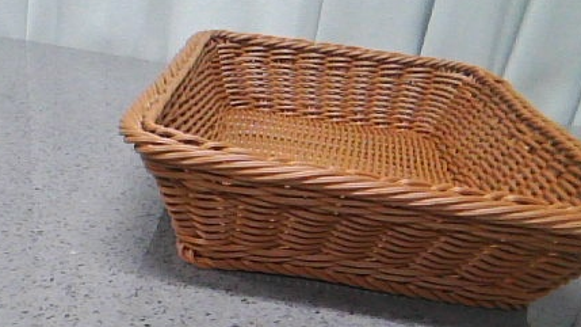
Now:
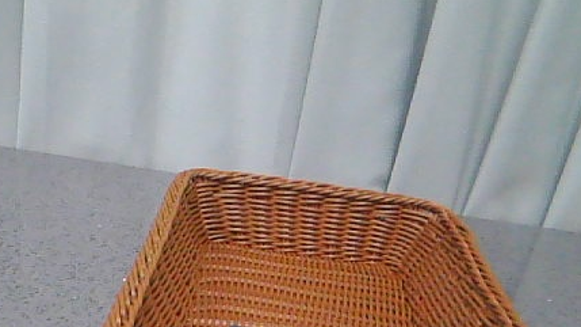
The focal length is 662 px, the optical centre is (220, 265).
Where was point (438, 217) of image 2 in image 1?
[473, 77]
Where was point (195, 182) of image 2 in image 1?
[216, 42]
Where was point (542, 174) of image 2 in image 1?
[572, 68]
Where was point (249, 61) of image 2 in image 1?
out of view
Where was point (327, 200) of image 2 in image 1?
[355, 63]
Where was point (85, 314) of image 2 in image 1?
[105, 153]
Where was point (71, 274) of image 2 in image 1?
[88, 126]
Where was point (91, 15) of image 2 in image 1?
out of view
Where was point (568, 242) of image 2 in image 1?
out of view
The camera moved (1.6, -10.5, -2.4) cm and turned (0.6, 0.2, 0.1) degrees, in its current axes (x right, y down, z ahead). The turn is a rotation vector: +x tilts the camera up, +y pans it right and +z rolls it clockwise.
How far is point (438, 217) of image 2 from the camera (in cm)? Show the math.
In image 1: (473, 77)
Lens distortion: small
With the camera's turn undone = (473, 77) rotated by (-0.6, -0.2, -0.1) degrees = (469, 84)
Disparity in y = 84 - 217 = -133 px
Pixels from centre = 84 - 265 = -181 px
Depth = (focal length · move down - pixels from centre · move ahead) / disparity = (662 · (-10.5) - (-181) · (-2.4)) / (-133) = (-6951 - 434.4) / (-133) = -7385.4 / (-133) = 55.5 cm
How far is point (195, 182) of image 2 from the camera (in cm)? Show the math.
In image 1: (216, 42)
Lens distortion: small
With the camera's turn undone = (216, 42) rotated by (-0.6, -0.2, -0.1) degrees = (213, 50)
Disparity in y = 50 - 182 = -132 px
Pixels from centre = 50 - 265 = -215 px
Depth = (focal length · move down - pixels from centre · move ahead) / disparity = (662 · (-10.5) - (-215) · (-2.4)) / (-132) = (-6951 - 516) / (-132) = -7467 / (-132) = 56.6 cm
